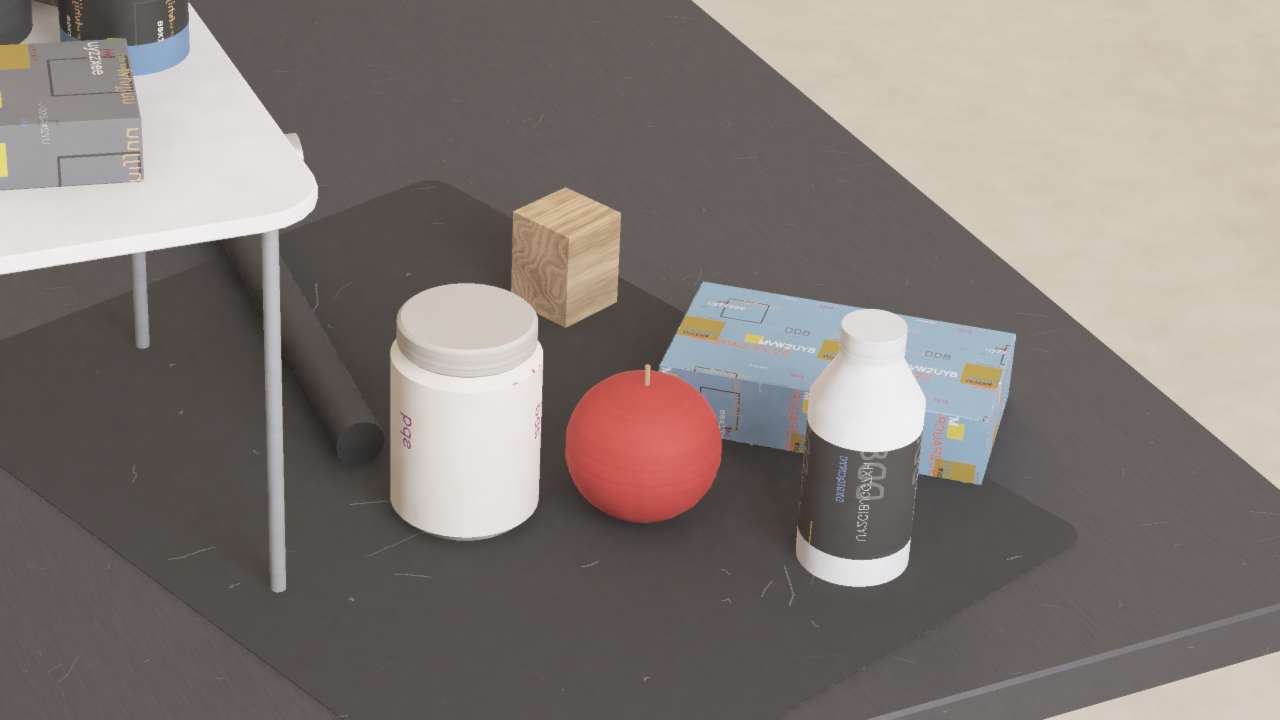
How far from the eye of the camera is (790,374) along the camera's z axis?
1455 millimetres

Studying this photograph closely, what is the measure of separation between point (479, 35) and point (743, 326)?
0.46m

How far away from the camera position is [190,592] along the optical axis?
133.8 cm

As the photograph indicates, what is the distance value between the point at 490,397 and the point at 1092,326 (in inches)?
65.89

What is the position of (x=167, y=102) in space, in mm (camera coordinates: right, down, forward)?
(-210, -114, 1298)

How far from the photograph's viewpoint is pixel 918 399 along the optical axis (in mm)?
1335

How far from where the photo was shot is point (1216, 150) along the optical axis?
3.29 m

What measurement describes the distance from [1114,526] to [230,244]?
50.3cm

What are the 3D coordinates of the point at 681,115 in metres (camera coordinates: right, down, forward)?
(0.025, -0.150, 1.790)

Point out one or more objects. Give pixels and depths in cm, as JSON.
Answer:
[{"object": "jar", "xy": [465, 411], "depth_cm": 134.0}, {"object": "box", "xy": [795, 341], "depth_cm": 148.3}]

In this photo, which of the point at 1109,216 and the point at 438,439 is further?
the point at 1109,216

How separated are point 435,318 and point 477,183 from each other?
0.36 meters

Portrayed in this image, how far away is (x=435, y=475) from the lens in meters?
1.36

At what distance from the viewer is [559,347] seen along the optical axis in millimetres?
1543

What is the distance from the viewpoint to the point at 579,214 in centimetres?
155.4

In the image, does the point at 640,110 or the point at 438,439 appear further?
the point at 640,110

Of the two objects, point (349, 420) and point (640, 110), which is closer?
point (349, 420)

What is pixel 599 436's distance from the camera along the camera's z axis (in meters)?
1.37
